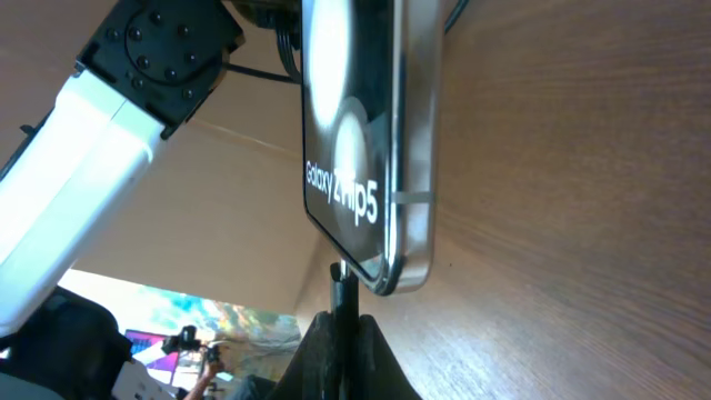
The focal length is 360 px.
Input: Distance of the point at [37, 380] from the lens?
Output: roughly 240 millimeters
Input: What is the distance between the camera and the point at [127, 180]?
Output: roughly 222 millimeters
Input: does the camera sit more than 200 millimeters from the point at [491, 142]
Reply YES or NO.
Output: YES
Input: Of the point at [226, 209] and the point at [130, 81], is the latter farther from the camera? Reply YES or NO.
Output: NO
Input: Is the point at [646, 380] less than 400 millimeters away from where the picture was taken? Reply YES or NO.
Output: YES
